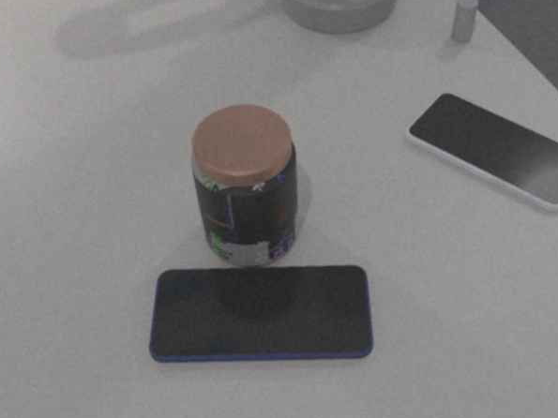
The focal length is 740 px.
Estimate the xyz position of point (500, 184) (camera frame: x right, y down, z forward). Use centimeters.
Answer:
(18.5, -2.1, 62.1)

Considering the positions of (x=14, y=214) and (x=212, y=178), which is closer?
(x=212, y=178)

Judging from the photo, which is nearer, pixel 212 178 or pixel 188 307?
pixel 212 178

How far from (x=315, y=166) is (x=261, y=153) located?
145 mm

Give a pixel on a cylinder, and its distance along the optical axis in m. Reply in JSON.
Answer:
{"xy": [464, 19], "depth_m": 0.724}

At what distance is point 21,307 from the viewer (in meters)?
0.567

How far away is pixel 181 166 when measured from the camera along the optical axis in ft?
2.147

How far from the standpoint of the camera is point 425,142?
0.650 meters

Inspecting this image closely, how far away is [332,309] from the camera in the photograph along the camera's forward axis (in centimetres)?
54.6

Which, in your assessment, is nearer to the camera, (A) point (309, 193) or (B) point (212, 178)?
(B) point (212, 178)

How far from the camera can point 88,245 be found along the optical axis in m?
0.603

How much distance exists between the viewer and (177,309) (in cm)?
55.1

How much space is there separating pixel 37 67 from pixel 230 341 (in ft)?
1.253

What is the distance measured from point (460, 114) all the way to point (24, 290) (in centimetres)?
40.1

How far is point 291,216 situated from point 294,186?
0.095 feet

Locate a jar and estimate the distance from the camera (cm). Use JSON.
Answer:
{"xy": [246, 184], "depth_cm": 50.7}

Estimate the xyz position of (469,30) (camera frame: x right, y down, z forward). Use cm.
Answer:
(18.9, -17.7, 73.5)

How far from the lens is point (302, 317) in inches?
21.37

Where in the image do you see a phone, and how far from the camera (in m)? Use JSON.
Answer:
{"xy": [499, 151], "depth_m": 0.640}

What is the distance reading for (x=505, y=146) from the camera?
0.643 meters
